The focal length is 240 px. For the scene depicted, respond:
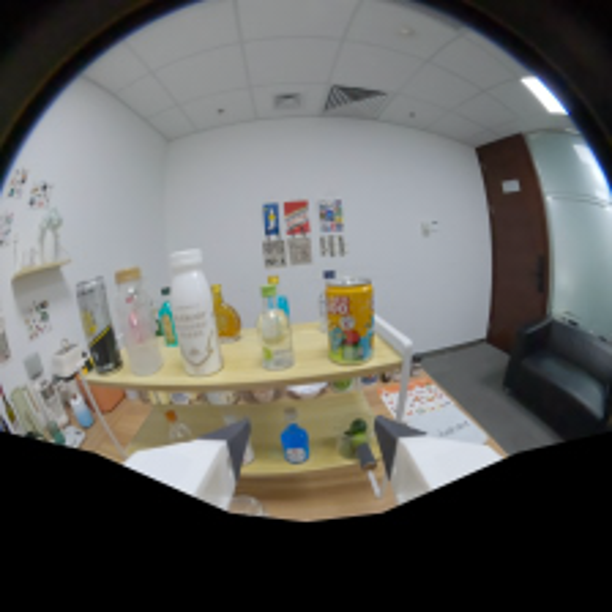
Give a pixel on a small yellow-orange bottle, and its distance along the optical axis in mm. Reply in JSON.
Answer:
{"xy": [225, 312], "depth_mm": 365}

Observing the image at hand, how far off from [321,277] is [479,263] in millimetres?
1906

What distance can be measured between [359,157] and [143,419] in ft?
7.966

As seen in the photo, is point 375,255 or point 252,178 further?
point 375,255

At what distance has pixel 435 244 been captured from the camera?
2.108m

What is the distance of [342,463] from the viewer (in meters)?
0.300

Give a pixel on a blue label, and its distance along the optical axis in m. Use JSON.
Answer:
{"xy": [296, 441], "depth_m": 0.298}

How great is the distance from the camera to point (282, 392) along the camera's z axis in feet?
2.562

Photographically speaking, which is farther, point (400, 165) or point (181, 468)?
point (400, 165)

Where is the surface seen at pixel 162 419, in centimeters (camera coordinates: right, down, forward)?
(-30.8, 24.0, 40.2)

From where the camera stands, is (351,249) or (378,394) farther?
(351,249)

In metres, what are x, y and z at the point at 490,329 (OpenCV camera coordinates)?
(2.342, 0.274, 2.354)

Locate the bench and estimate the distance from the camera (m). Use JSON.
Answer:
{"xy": [247, 370], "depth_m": 0.275}

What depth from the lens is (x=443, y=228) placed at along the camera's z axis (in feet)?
6.819

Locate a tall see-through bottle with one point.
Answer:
[137,323]

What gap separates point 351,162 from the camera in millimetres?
1876

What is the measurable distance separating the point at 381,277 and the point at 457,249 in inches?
39.15

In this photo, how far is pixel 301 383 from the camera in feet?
0.832

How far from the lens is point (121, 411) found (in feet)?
2.025

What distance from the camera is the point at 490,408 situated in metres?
1.326

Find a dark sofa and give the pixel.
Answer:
(561, 370)

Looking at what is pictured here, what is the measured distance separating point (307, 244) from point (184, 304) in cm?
185.7

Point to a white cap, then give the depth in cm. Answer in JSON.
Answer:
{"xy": [187, 258], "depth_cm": 23.7}
